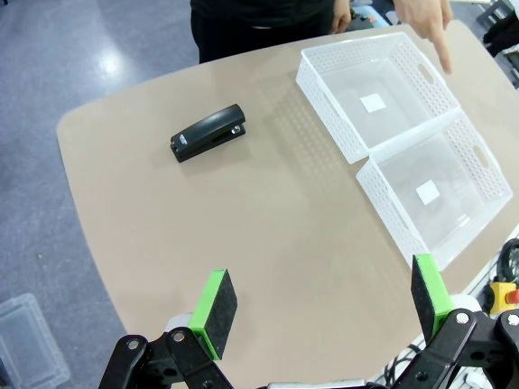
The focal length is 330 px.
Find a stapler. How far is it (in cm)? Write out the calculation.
Location: (208, 133)
Edge pixels: (171, 150), (243, 116)
Span in the image = sqrt((243 - 171)^2 + (150 - 116)^2) = 80 px
Real span ≈ 11.7 cm
Depth = focal length * real span / span in the image = 330 * 11.7 / 80 = 48.3 cm
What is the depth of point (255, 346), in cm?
40.8
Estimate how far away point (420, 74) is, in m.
0.658
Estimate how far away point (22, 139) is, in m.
1.206
